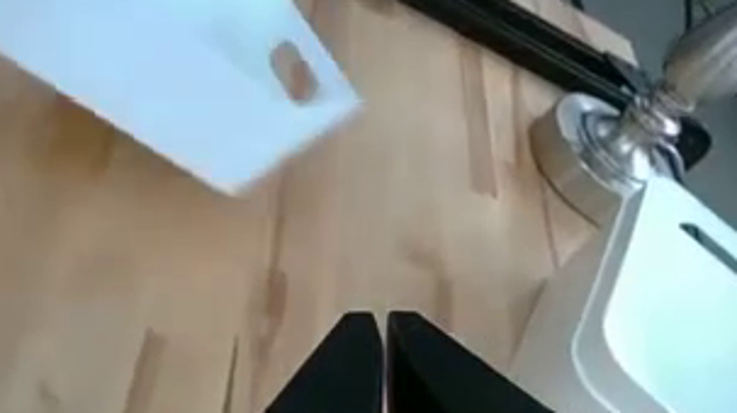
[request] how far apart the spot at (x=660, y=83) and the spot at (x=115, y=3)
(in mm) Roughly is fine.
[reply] Roughly 445 millimetres.
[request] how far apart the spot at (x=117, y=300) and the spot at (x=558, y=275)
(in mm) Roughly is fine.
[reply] Roughly 294 millimetres.
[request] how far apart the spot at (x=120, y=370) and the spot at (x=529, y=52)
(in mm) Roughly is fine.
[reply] Roughly 513 millimetres.
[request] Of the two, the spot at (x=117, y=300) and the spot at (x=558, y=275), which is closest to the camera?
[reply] The spot at (x=117, y=300).
